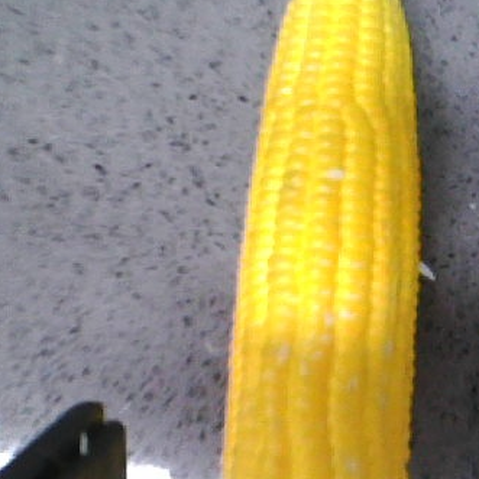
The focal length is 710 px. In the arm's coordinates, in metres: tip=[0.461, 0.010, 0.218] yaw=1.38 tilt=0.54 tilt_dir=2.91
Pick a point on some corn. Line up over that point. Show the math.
Corn: pixel (323, 336)
Going straight down, the gripper lands at: (322, 429)
Error right in the image: about 0.001 m
Error up in the image: about 0.022 m
Image right, in the arm's axes = (cos(yaw), sin(yaw)) = (cos(1.38), sin(1.38)) = (0.190, 0.982)
Image up, in the arm's axes = (-sin(yaw), cos(yaw)) = (-0.982, 0.190)
Move = error right * image right + error up * image up = 0.001 * (0.190, 0.982) + 0.022 * (-0.982, 0.190) = (-0.021, 0.005) m
Target = tip + move = (0.461, 0.010) + (-0.021, 0.005) = (0.440, 0.015) m
Length of the move = sqrt((-0.021)^2 + 0.005^2) = 0.022 m
Lined up to begin with (within 0.02 m)? 0.022 >= 0.02, so no
